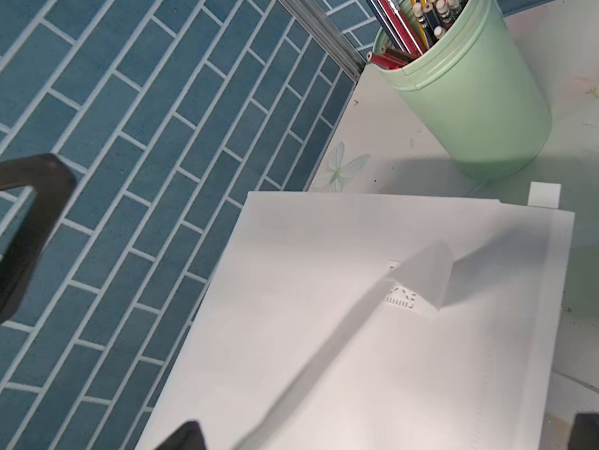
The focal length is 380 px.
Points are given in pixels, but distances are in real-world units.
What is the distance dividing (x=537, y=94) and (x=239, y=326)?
0.321 meters

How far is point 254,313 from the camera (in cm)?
28.5

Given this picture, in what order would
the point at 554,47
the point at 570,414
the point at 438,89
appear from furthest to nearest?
1. the point at 554,47
2. the point at 438,89
3. the point at 570,414

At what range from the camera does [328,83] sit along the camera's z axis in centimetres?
74.4

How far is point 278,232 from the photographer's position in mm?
303

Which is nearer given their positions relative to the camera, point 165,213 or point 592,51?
point 592,51

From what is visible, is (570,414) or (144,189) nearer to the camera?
(570,414)

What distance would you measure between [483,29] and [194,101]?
0.467 metres

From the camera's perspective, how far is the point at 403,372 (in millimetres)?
194

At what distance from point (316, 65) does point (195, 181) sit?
309mm

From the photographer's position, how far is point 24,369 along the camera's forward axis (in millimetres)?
553

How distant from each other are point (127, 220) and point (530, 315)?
55.4 centimetres

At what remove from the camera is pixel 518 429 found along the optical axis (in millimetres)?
143

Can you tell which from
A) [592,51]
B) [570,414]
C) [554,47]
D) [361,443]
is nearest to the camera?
[361,443]

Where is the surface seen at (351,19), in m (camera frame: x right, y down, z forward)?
(0.097, -0.345, 0.665)

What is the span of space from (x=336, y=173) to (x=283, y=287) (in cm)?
35.2

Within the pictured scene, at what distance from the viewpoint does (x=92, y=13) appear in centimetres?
55.1

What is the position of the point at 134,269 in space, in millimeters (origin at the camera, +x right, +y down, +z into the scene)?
(-225, 59, 604)

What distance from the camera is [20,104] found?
0.526 m

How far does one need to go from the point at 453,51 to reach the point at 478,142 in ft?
0.299

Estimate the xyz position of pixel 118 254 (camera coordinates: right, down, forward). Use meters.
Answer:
(-0.241, 0.038, 0.592)

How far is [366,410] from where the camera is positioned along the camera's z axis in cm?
20.2
